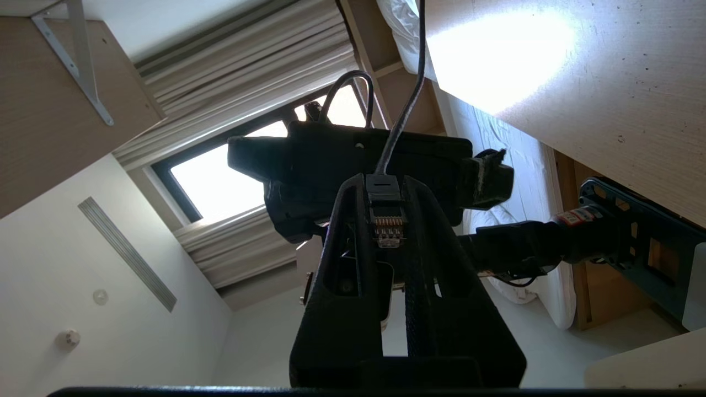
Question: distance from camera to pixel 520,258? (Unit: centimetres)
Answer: 64.2 cm

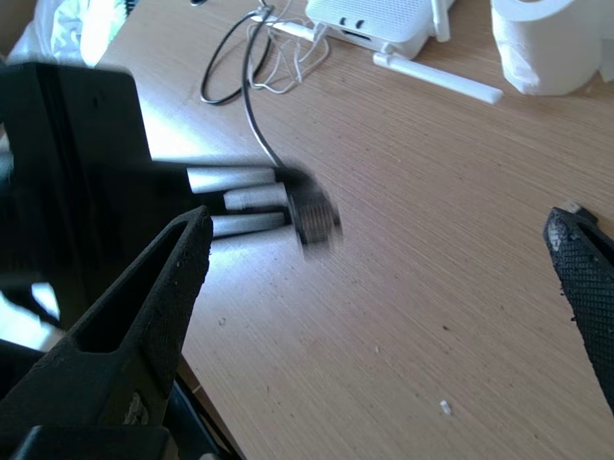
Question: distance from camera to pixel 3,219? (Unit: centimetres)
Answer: 16.7 cm

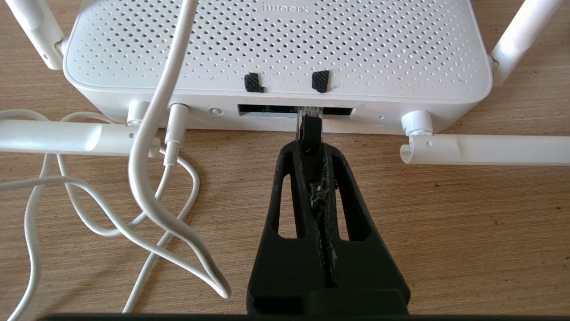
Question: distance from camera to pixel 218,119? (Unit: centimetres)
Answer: 14.2 cm

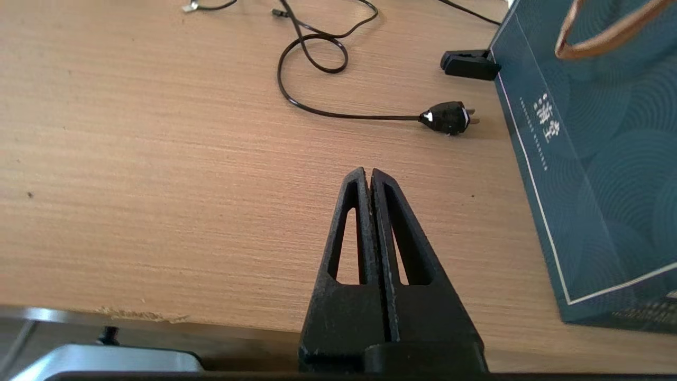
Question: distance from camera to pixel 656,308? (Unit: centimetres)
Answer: 20.8 cm

